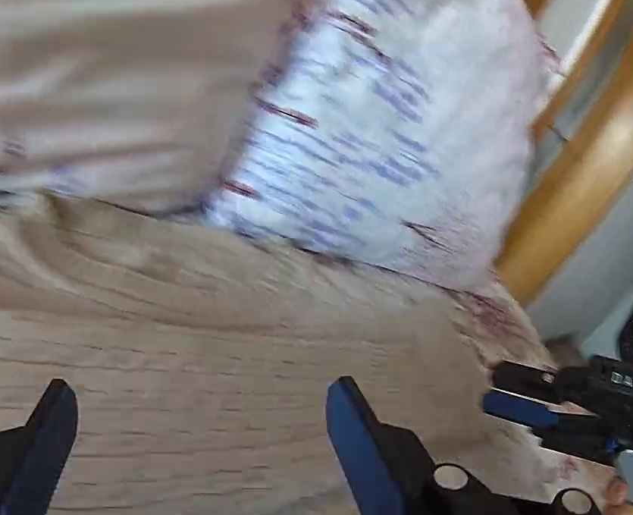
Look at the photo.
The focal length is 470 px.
Quick one: point <348, 274> or the sweater at <130, 339>, which is farther out from the camera?
point <348, 274>
Quick one: point <163, 116> or point <142, 385>, which is farther out from the camera?
point <163, 116>
Quick one: point <149, 117> or point <571, 212>, which is farther out from the camera?
point <571, 212>
Tell me the distance between point <348, 274> and the sweater at <130, 339>. Give it in centimeters.
roughly 21.9cm
camera to point <464, 145> distance pls
Give it in centimeters.
roughly 42.1cm
What's the z-distance of point <455, 366> from the camera, in centimeters?
roughly 40.2cm
